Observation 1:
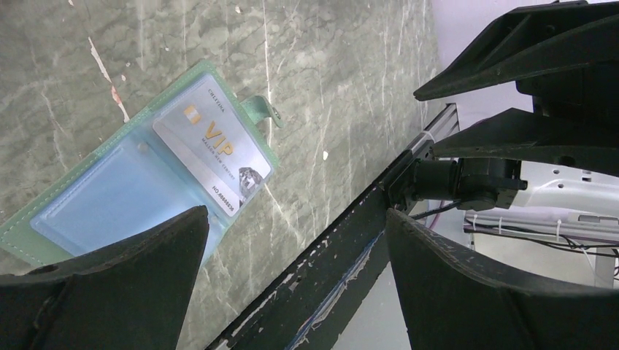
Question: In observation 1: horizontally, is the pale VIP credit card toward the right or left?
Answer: left

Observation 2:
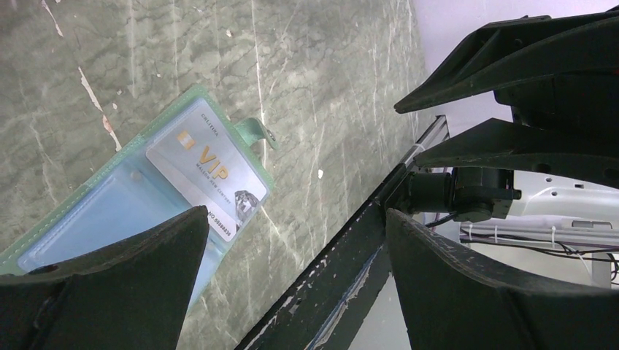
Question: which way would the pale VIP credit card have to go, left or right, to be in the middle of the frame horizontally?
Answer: right

